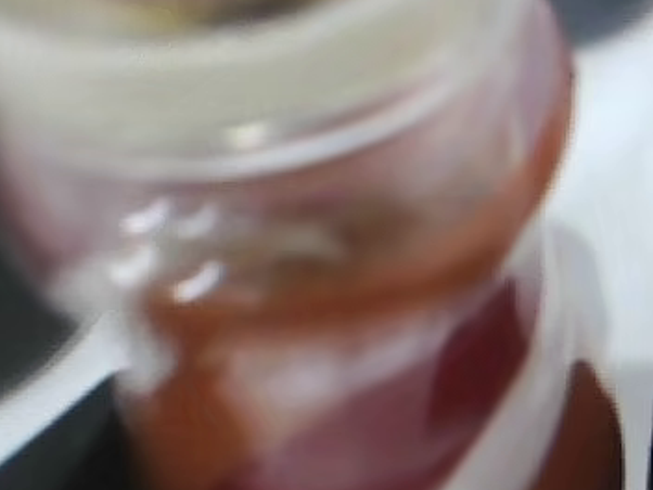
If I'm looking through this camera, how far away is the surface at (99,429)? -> 10.3 centimeters
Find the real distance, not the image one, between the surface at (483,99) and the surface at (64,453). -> 15.3 centimeters
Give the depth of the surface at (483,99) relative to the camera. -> 22.4 centimeters
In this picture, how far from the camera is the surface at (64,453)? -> 9.8 centimeters
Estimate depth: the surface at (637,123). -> 21.3 centimeters
